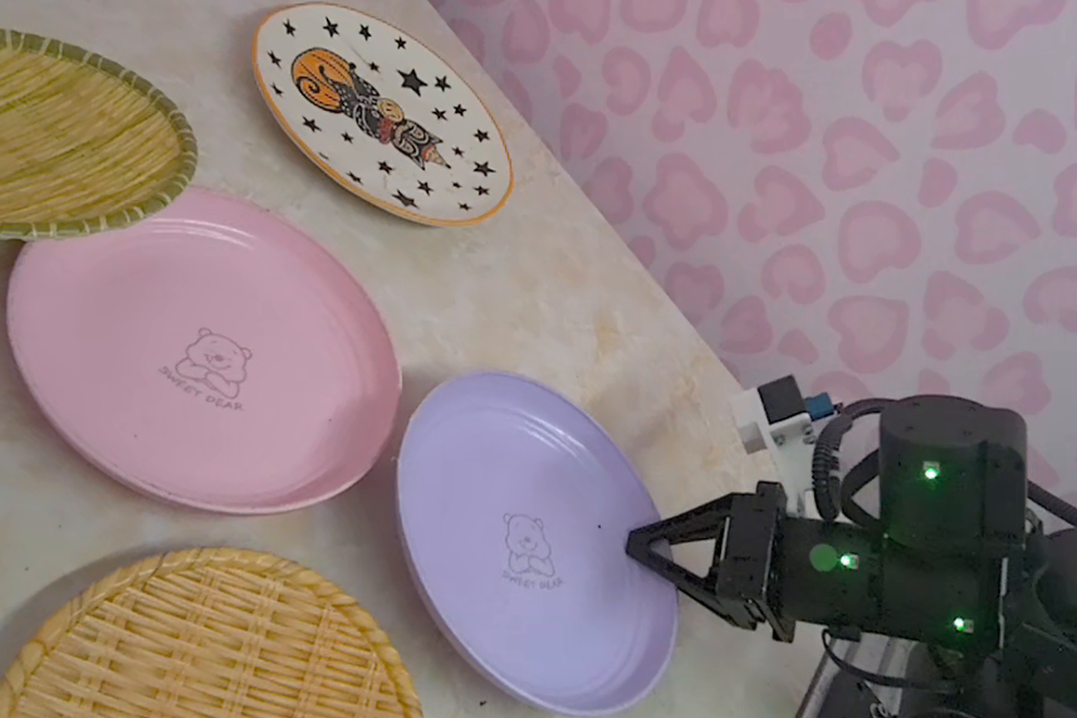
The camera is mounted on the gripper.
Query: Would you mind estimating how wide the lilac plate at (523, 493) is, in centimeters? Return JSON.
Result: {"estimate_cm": 20.6}
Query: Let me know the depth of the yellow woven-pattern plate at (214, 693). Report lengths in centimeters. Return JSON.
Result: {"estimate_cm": 36.2}
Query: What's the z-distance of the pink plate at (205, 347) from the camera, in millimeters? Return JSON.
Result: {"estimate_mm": 461}
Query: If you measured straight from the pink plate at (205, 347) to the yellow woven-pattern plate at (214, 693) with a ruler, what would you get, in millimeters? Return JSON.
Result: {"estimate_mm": 179}
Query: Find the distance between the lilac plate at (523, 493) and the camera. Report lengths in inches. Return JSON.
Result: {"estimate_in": 21.3}
